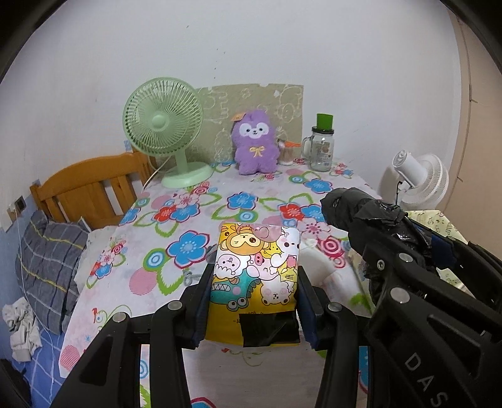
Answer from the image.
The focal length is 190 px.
> What's the actual width across the purple plush? [millimetres] Format: JSON
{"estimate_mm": 135}
> Looking at this photo, is the purple plush or the cartoon-print pack farther from where the picture was taken? Format: JSON
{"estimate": "purple plush"}
> Taking depth into account, what's the distance between the cartoon-print pack near (256, 276) and the purple plush near (256, 144)? [millimetres] Format: JSON
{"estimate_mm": 514}
